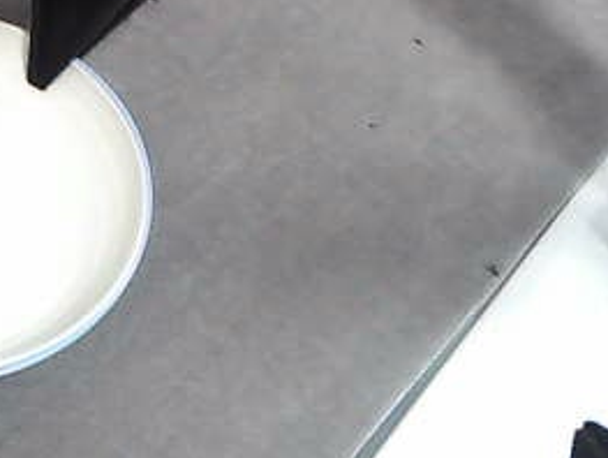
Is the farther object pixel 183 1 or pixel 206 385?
pixel 183 1

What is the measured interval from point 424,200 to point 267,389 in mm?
154

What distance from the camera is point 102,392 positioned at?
475 mm

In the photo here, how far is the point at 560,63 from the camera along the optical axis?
0.69 metres

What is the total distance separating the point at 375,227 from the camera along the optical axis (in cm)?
57.2

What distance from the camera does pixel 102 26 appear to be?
0.54 m

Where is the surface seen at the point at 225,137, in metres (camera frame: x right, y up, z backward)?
(-0.043, 0.050, -0.573)

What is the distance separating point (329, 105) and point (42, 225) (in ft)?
0.63

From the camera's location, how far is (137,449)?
465 mm

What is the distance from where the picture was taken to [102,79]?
0.57 metres

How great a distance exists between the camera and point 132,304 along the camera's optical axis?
1.648 feet

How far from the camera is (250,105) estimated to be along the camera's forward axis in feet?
1.94

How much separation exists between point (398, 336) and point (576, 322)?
0.10m

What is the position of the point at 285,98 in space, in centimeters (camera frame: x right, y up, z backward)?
(-1.1, 7.5, -60.1)

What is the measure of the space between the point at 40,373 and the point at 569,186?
32.9cm

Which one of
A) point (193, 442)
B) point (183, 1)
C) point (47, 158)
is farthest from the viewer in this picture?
point (183, 1)

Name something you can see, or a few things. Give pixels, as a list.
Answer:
- thin blue ring (135, 204)
